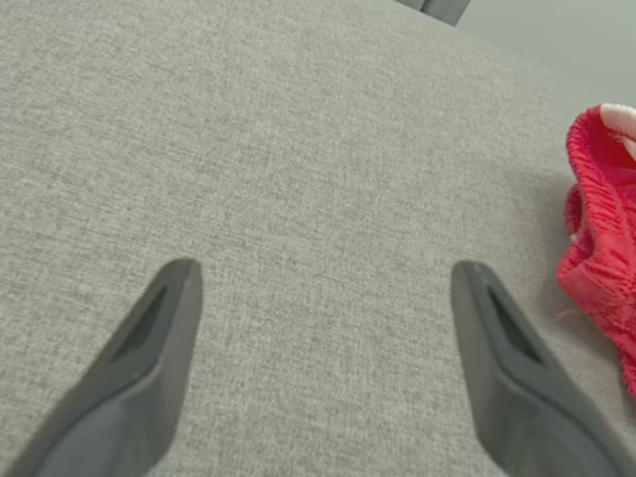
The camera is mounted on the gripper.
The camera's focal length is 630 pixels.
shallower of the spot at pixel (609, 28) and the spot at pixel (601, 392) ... spot at pixel (601, 392)
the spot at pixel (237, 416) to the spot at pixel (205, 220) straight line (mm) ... 62
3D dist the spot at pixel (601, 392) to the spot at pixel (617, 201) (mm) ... 66
